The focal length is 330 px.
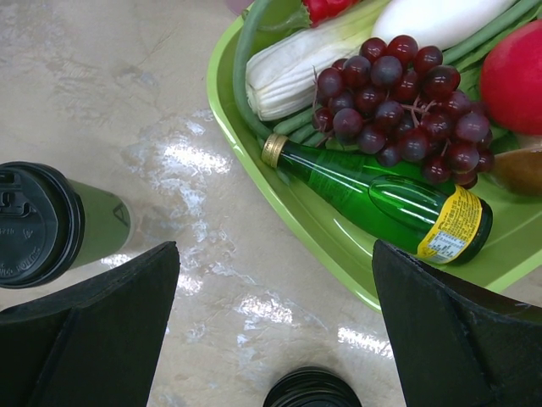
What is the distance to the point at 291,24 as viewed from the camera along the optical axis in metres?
0.26

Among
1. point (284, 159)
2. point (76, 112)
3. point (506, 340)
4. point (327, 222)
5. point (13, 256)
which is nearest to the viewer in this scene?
point (506, 340)

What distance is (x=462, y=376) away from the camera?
0.08m

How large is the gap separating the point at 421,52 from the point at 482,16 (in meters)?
0.07

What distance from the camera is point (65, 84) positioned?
350 millimetres

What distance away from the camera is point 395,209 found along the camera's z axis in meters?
0.26

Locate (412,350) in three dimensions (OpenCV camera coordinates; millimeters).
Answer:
(43, 45, 105)

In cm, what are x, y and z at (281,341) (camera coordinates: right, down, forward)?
(0.4, 12.8, 32.0)

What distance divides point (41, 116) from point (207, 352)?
0.30 metres

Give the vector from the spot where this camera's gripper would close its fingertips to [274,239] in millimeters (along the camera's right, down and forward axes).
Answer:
(-1, 12, 175)

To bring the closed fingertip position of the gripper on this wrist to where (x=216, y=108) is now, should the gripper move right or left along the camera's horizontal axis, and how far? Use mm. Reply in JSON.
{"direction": "left", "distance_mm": 45}

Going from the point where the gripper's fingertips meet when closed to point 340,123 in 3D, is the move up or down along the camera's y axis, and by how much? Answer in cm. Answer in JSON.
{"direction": "up", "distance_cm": 7.7}

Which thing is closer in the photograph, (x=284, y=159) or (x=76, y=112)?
(x=284, y=159)

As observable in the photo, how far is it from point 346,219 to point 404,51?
14.7 centimetres

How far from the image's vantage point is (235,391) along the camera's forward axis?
322 millimetres

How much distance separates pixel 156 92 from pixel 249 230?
171mm

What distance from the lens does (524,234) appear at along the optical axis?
0.846ft

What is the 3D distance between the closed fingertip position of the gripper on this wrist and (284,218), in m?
0.10

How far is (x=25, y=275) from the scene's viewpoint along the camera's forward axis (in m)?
0.22

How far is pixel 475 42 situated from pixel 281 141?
16.6cm

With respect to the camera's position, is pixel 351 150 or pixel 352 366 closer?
pixel 351 150

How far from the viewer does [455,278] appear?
99 mm

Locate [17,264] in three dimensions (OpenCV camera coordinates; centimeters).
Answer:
(-17.5, 3.7, 22.1)

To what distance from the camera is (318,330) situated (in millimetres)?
318

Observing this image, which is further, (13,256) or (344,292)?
(344,292)

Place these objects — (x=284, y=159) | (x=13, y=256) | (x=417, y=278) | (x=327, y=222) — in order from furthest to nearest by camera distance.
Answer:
1. (x=327, y=222)
2. (x=284, y=159)
3. (x=13, y=256)
4. (x=417, y=278)

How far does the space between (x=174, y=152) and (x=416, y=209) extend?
0.23 m
